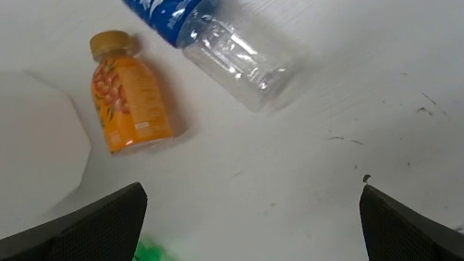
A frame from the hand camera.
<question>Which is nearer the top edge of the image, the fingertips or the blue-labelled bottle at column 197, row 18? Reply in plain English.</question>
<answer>The blue-labelled bottle at column 197, row 18 is nearer the top of the image than the fingertips.</answer>
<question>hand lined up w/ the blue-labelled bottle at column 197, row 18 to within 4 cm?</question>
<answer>No</answer>
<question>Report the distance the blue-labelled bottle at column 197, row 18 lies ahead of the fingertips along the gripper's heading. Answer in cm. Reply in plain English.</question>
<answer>For the fingertips to be even with the blue-labelled bottle at column 197, row 18, the arm must advance 20.4 cm.</answer>
